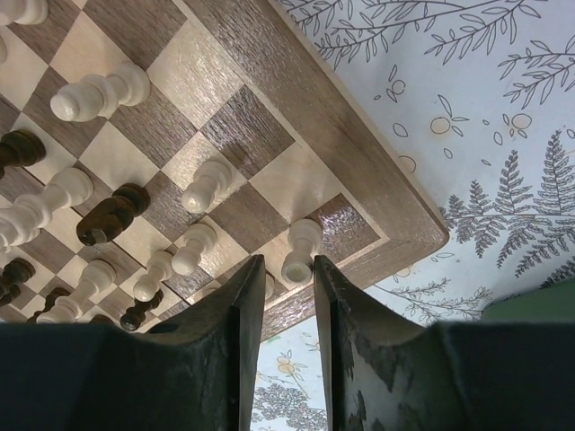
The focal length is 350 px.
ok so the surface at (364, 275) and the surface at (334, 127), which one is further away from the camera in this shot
the surface at (364, 275)

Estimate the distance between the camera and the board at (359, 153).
14.7cm

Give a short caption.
Black gripper over a wooden chess set

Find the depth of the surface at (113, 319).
23.4cm

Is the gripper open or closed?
The gripper is partly open, with a gap between its two fingers.

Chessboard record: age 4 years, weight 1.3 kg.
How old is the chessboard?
The chessboard is 4 years old.

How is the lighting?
Soft and slightly dim

